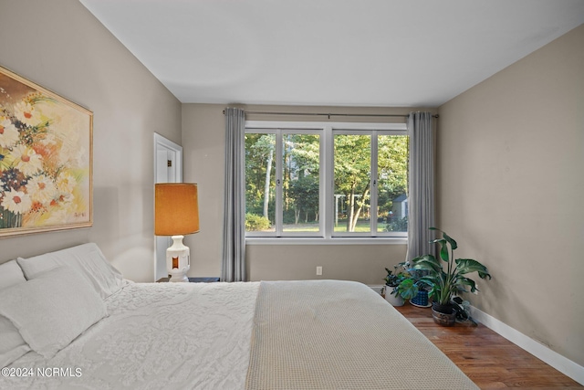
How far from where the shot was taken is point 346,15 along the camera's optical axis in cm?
177

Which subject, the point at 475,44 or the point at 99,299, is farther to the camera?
the point at 475,44

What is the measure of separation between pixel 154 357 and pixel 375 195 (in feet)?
10.4

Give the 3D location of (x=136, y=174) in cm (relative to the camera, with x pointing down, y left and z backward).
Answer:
(-18, 136, -226)

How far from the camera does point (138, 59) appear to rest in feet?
7.62

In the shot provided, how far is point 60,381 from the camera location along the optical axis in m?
0.84

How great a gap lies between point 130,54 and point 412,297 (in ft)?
12.3

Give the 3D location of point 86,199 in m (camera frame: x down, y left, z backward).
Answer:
(0.03, 1.32, -1.65)

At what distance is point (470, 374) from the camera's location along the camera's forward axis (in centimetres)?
199

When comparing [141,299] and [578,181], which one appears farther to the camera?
[578,181]

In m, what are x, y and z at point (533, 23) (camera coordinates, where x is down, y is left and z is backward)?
(-1.23, -1.74, -1.86)

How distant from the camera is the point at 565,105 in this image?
6.51 ft

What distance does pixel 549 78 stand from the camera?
2.10 metres

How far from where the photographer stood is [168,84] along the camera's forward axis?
284 cm

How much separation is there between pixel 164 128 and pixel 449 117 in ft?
11.3

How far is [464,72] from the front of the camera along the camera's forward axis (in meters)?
2.56

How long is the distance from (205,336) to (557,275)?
264 cm

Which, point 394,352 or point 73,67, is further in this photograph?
point 73,67

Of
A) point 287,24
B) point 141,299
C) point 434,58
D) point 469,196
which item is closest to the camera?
point 141,299

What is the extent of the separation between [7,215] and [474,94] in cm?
392

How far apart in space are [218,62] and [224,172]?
1351mm

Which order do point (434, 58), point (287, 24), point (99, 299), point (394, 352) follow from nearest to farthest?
point (394, 352), point (99, 299), point (287, 24), point (434, 58)

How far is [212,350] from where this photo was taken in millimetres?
1042
